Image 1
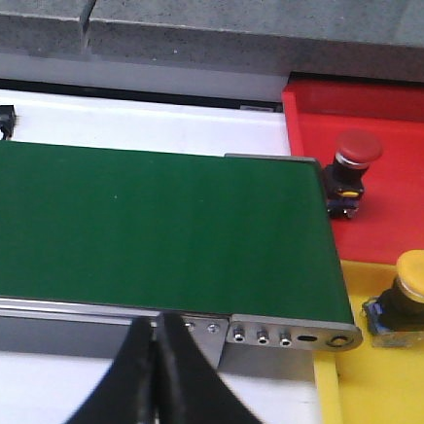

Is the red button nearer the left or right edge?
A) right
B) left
A
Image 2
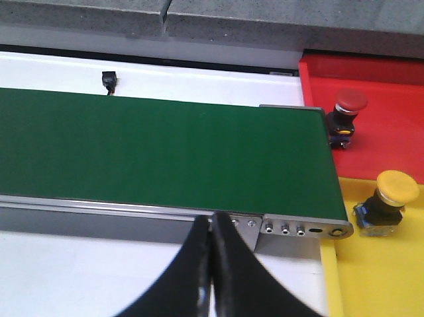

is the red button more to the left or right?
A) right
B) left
A
